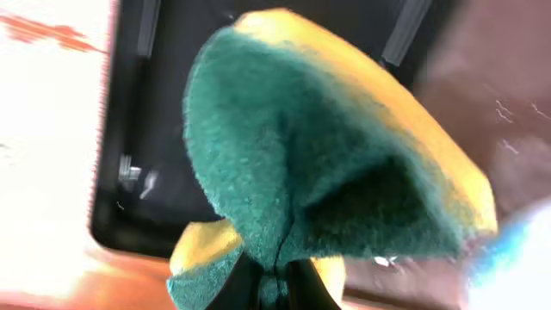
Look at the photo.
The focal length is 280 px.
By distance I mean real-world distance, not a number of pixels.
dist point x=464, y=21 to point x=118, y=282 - 38 centimetres
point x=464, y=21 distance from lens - 21 centimetres
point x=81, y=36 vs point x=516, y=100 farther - point x=516, y=100
